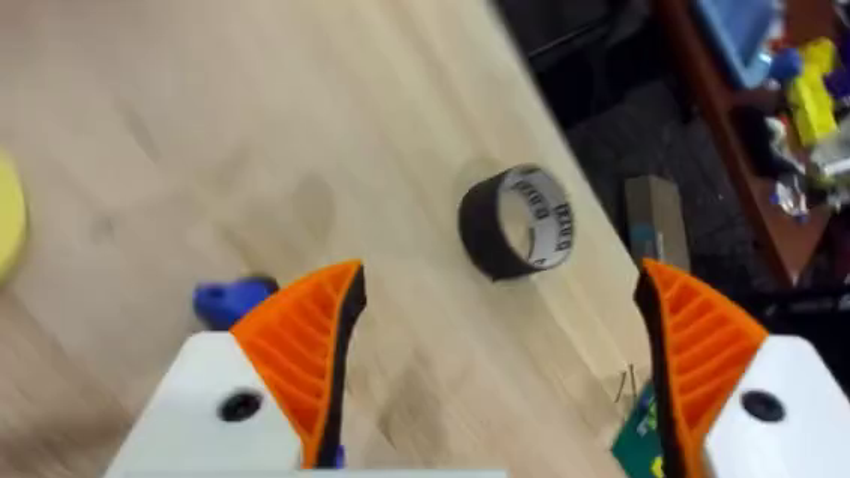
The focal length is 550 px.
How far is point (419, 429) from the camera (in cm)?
37.9
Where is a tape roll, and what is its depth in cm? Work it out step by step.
Pixel: (529, 181)
Opposite edges: (464, 244), (569, 203)
Apparent size = √((569 - 464)² + (244 - 203)²) = 113 px
Physical size ≈ 9.5 cm
Depth = focal length · physical size / apparent size = 550 · 9.5 / 113 = 46.2 cm
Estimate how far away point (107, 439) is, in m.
0.267
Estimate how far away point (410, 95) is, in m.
0.429
